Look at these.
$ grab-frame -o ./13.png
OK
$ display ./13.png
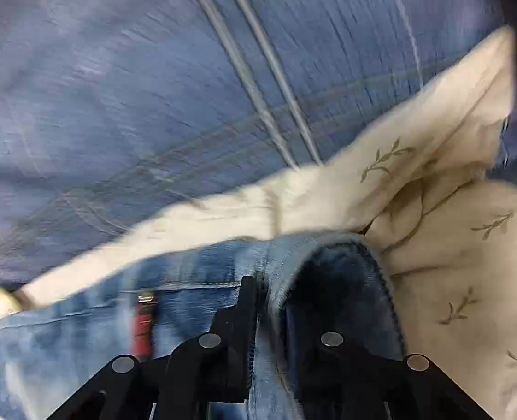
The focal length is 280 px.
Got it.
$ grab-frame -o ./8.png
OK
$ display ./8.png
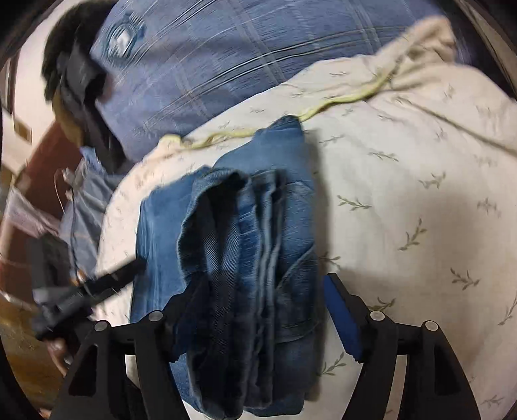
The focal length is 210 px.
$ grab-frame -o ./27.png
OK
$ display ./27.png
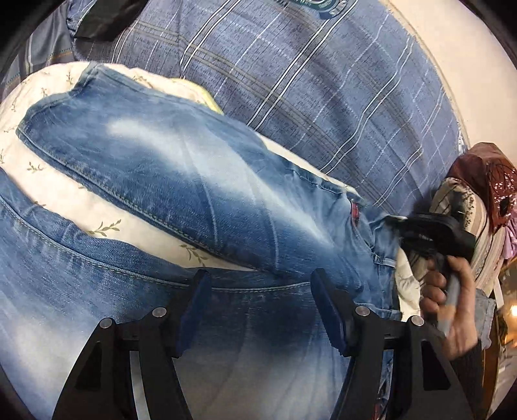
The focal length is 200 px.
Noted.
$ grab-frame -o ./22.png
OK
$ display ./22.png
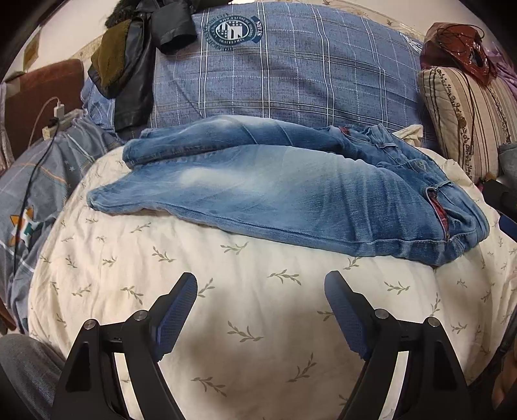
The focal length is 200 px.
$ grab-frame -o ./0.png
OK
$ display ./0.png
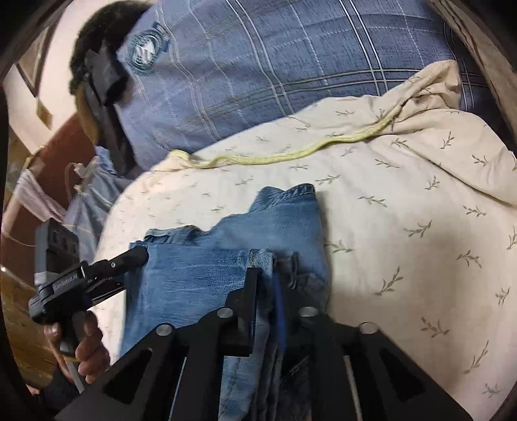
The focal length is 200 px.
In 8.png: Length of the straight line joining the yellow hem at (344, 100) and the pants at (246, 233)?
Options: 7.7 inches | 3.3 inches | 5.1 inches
7.7 inches
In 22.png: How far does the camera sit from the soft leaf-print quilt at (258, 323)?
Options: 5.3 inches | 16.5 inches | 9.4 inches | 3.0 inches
5.3 inches
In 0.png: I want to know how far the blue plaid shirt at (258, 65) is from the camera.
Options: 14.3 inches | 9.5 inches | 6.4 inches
9.5 inches
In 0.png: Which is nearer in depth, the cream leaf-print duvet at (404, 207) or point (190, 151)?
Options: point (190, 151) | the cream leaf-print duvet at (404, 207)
the cream leaf-print duvet at (404, 207)
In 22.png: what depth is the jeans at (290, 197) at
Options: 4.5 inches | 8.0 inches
8.0 inches
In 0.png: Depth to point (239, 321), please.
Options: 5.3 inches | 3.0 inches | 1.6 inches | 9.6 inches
3.0 inches
